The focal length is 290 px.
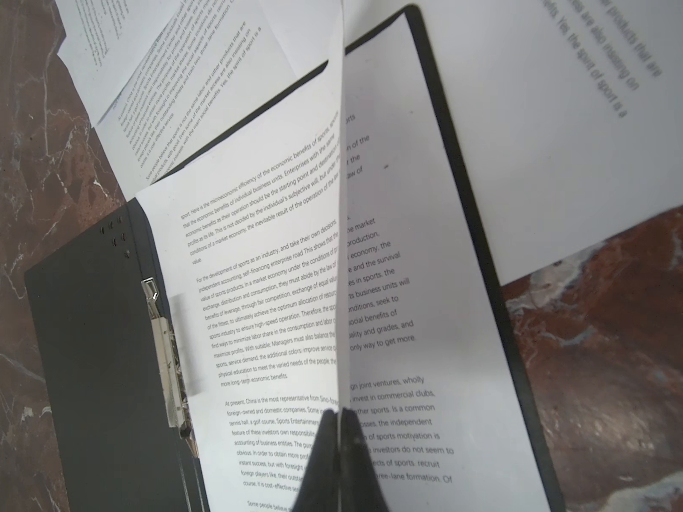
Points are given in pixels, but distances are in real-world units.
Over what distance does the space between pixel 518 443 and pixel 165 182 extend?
26.3 cm

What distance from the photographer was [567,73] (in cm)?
11.2

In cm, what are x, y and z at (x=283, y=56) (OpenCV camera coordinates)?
(-3.4, -10.9, 16.7)

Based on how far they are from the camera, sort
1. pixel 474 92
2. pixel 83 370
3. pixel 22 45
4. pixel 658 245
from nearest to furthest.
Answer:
pixel 658 245 < pixel 474 92 < pixel 83 370 < pixel 22 45

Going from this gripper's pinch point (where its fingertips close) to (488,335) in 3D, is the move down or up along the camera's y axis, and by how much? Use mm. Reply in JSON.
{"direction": "up", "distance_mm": 19}

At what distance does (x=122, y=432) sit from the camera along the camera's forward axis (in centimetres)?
26.4

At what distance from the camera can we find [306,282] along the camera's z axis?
6.57 inches

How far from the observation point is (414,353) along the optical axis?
142 millimetres

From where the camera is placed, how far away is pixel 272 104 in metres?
0.172

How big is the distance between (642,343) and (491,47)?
121 millimetres

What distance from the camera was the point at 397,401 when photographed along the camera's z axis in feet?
0.483

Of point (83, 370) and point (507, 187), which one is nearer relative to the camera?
point (507, 187)

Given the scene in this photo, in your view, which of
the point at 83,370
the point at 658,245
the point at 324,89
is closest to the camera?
the point at 658,245

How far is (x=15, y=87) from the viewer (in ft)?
1.103

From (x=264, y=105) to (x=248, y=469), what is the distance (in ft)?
0.733

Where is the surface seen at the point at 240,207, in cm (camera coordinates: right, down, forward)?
(-6.5, -2.9, 18.5)

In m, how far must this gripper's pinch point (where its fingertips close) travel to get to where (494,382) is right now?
0.078

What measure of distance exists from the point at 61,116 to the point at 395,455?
416mm

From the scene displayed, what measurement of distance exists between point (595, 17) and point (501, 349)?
4.83 inches

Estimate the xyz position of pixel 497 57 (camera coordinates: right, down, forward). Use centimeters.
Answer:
(6.5, -7.7, 12.2)

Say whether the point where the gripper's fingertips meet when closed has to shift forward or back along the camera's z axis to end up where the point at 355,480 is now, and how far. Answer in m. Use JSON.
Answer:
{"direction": "back", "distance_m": 0.029}

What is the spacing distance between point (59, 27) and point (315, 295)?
373mm

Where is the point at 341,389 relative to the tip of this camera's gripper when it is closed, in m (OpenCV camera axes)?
(0.003, 0.019, 0.067)

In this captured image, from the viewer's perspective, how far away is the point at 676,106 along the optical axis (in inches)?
3.95

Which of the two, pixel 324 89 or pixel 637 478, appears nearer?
pixel 637 478

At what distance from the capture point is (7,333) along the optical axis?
0.392 meters
